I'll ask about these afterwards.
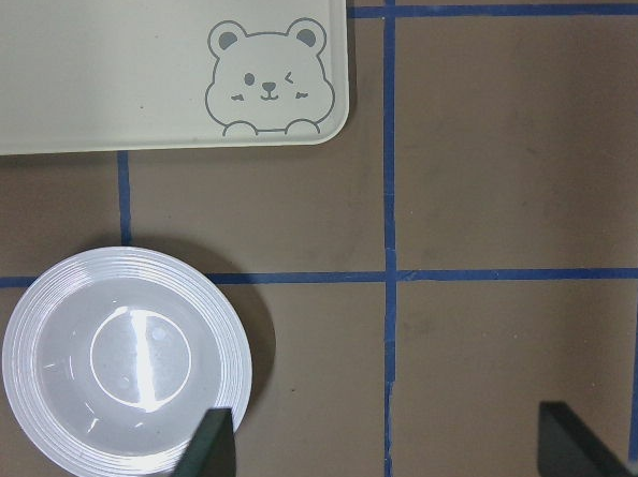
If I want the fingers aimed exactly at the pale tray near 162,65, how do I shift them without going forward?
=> 17.6 centimeters to the left; 17.7 centimeters up
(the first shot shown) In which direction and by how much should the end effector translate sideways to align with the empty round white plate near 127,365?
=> 21.9 centimeters to the left
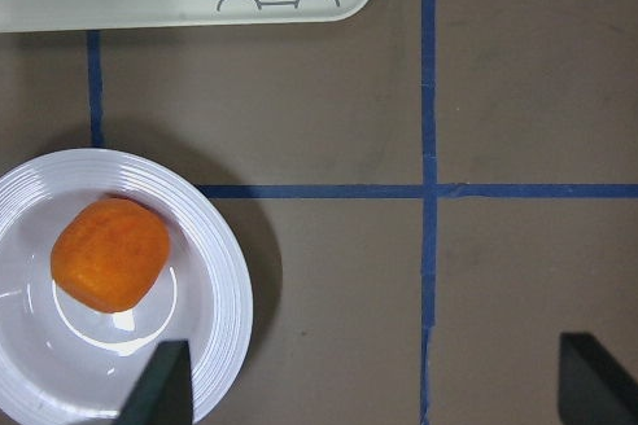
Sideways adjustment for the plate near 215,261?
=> 9.1 centimeters to the left
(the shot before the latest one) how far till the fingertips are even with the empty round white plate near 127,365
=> 30.0 centimeters
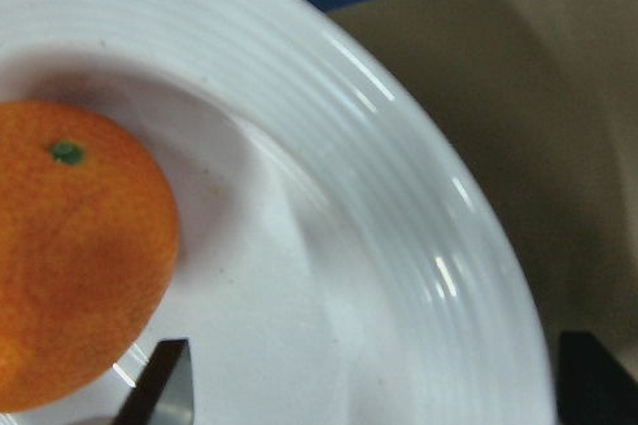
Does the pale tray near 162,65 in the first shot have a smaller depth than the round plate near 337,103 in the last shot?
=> no
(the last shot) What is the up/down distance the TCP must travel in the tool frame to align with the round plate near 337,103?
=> 6.7 centimeters up
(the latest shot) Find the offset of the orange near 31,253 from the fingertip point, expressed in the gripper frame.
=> 7.2 centimeters to the left; 3.6 centimeters up; 3.3 centimeters back
